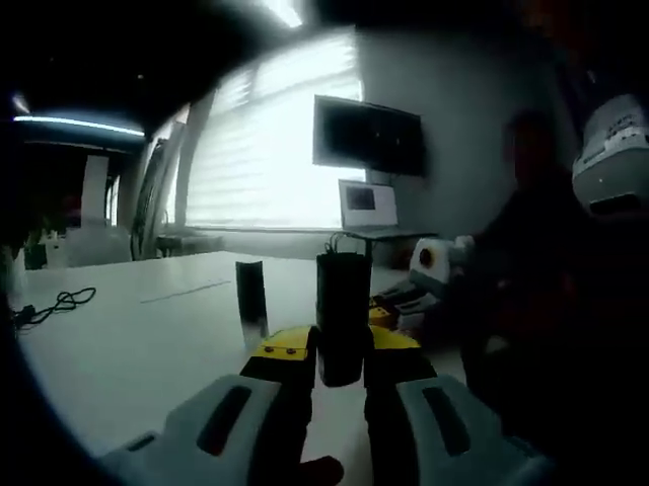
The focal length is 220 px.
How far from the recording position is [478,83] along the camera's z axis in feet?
2.842

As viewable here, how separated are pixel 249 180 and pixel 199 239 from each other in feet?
2.190

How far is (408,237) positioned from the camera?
2.840 ft

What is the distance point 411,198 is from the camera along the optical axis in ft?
3.693

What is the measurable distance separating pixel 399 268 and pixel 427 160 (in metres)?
0.673

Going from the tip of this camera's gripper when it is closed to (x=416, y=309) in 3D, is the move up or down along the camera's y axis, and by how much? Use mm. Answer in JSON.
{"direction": "down", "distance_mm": 33}

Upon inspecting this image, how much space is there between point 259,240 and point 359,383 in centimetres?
147.8

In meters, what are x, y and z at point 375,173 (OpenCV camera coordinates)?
(0.244, -0.340, 1.163)

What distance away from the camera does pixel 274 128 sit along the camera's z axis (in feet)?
4.825

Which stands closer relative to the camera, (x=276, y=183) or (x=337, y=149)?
(x=337, y=149)

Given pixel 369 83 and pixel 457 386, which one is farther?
pixel 369 83

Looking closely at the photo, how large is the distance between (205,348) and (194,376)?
0.064 m

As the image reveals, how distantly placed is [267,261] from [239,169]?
1.051m

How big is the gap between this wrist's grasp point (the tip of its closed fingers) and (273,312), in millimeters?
297

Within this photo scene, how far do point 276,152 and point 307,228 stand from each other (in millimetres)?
624

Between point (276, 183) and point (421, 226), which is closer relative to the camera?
point (421, 226)

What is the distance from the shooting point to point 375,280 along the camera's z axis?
62.5 cm

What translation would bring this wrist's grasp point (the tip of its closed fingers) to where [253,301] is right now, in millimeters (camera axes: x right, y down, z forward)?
(-99, 35, 126)

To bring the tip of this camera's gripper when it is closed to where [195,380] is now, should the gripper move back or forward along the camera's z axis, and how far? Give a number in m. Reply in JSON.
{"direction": "forward", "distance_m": 0.033}

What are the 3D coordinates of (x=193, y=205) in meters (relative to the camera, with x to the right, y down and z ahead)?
(-1.429, -0.296, 1.856)

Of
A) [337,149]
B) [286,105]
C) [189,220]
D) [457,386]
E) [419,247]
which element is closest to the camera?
[457,386]

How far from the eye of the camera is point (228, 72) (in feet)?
5.620

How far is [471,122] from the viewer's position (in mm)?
930

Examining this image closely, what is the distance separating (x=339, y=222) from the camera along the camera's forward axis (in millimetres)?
1315

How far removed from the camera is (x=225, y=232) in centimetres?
167.3

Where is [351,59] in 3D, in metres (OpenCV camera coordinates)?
(0.143, -1.321, 1.220)

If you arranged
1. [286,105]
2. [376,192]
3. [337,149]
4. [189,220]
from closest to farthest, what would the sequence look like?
[337,149] < [376,192] < [286,105] < [189,220]
